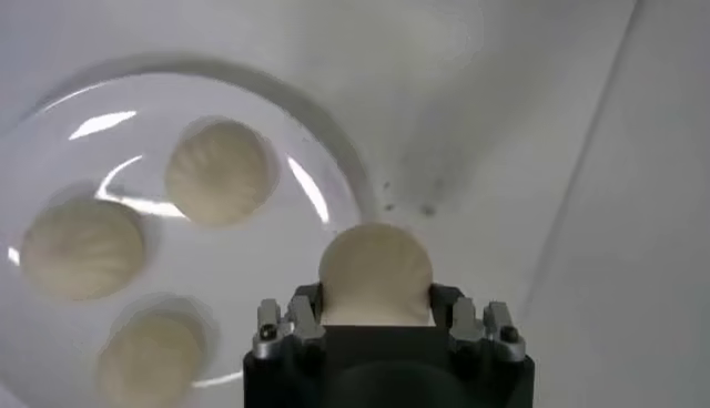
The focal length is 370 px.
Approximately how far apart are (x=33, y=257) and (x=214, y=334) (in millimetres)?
153

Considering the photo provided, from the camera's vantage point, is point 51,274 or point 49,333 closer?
point 51,274

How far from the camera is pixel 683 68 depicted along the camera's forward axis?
0.428 metres

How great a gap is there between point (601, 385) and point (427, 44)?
46.5 centimetres

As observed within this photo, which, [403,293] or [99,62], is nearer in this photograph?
[403,293]

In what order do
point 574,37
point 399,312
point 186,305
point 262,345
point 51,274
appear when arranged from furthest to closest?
1. point 574,37
2. point 186,305
3. point 51,274
4. point 399,312
5. point 262,345

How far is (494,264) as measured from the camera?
16.13 inches

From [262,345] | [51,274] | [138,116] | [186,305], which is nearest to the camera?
[262,345]

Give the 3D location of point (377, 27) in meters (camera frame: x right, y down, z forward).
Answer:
(0.018, -0.173, 0.349)

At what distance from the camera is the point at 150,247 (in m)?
0.323

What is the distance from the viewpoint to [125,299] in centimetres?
32.5

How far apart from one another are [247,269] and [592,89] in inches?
16.49

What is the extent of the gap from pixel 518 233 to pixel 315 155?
24.5 cm

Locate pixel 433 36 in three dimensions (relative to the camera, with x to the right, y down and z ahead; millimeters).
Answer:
(73, -170, 362)

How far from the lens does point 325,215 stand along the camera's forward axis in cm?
34.7

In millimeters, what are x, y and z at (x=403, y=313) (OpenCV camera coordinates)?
(27, 63, 222)

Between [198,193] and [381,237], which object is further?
[198,193]

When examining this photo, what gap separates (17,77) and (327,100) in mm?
248

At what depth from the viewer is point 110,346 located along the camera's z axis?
1.008 feet

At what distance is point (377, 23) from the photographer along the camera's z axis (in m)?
0.349

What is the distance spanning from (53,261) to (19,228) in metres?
0.068

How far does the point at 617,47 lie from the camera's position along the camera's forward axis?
0.410m

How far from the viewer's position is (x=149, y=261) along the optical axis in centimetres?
32.5
